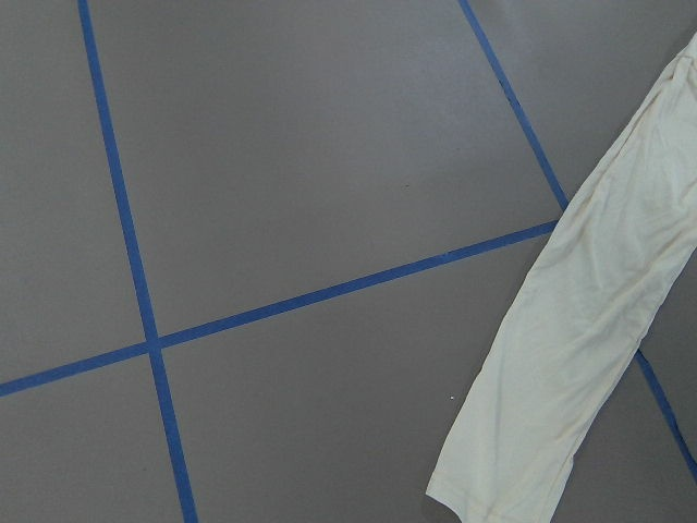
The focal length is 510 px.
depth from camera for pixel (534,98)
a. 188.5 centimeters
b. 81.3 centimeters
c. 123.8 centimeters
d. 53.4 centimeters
d
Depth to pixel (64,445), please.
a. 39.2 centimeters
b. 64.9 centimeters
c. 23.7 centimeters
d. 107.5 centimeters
a
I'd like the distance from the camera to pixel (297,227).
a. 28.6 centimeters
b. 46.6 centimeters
b
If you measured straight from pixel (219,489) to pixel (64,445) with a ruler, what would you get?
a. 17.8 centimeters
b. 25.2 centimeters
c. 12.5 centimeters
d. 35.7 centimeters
c
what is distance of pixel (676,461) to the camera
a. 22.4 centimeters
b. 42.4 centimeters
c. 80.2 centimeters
b
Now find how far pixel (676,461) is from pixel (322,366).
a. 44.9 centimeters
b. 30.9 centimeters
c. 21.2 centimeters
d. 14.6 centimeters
b
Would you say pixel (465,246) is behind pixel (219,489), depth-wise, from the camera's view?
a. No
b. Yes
b
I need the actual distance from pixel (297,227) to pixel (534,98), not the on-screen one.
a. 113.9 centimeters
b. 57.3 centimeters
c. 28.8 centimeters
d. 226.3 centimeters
c
